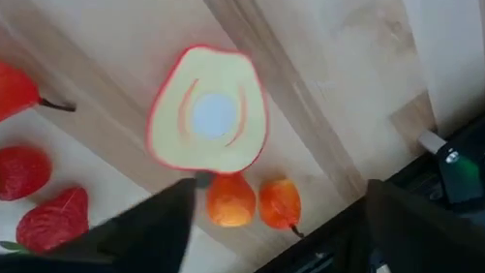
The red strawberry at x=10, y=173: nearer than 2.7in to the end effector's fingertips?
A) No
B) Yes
A

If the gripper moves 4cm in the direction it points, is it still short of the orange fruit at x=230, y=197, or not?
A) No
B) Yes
B

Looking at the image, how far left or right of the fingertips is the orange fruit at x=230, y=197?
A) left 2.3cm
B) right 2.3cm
A

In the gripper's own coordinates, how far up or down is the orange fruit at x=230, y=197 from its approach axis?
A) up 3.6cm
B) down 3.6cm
B

